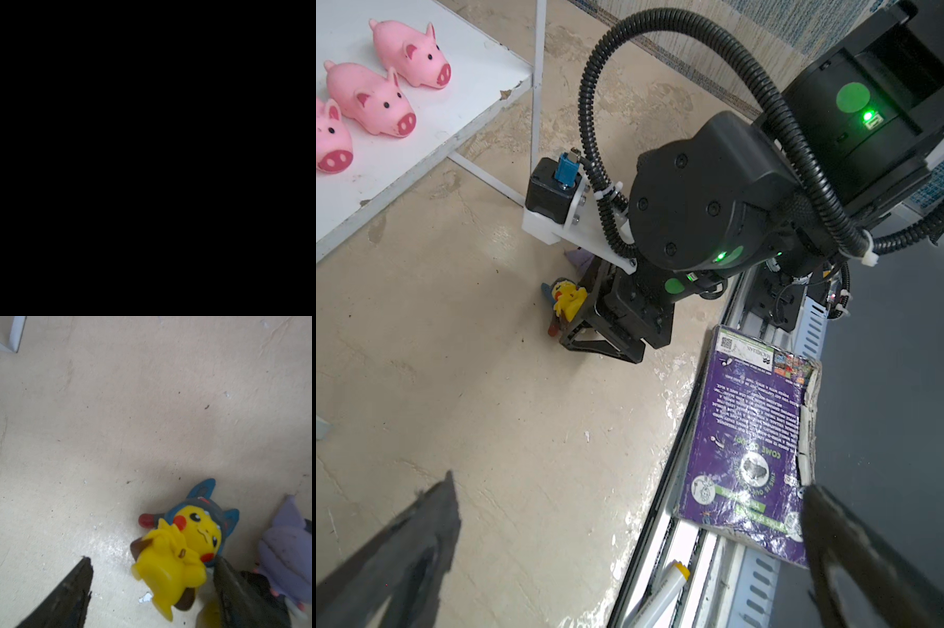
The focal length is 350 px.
How far must the arm move sideways so the gripper is aligned with the QR code near (726,344)? Reply in plain English.
Answer: The side-to-side move that centers the gripper on the QR code near (726,344) is 113 mm to the right.
How far is the thin shelf leg near (537,82) from my fingertips? Reply in plain English.
Answer: Straight-line range from the fingertips to the thin shelf leg near (537,82): 310 mm.
How far in the gripper's pointing direction does the QR code near (726,344) lie beyond the fingertips? Reply in plain English.
Answer: The QR code near (726,344) lies ahead of the gripper tips, along the gripper axis, by 279 mm.
